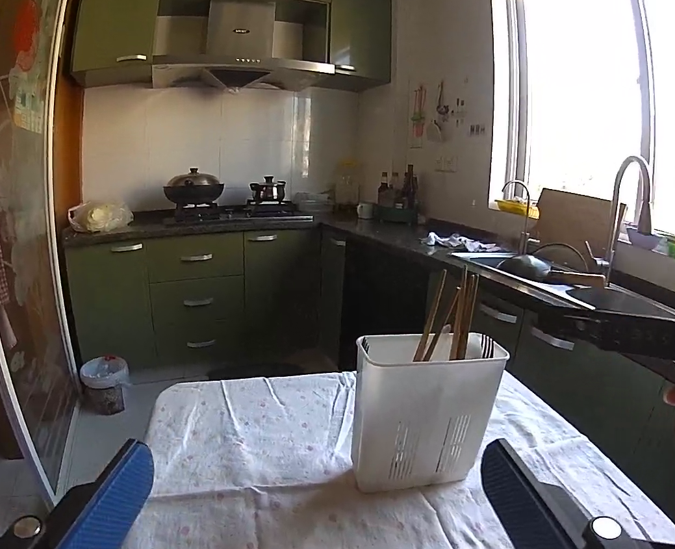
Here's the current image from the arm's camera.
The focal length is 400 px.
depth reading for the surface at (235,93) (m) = 2.22
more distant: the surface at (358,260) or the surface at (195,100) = surface at (195,100)
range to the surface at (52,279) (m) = 1.42
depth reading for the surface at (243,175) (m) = 2.37
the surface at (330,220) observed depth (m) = 2.12
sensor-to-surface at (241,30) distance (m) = 1.84
